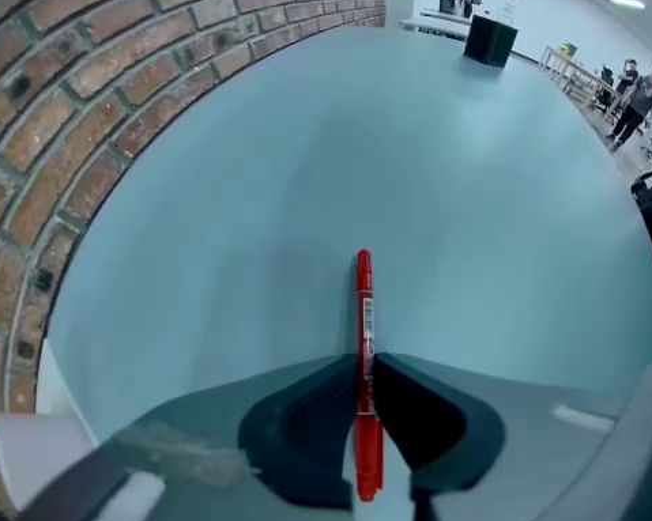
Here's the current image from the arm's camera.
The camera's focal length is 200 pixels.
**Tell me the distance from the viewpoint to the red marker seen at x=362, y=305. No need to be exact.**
12 cm

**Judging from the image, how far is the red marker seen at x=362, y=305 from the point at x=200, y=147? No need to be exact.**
26 cm

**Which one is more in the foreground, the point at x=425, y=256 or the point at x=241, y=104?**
The point at x=425, y=256

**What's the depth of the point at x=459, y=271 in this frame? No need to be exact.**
12 cm

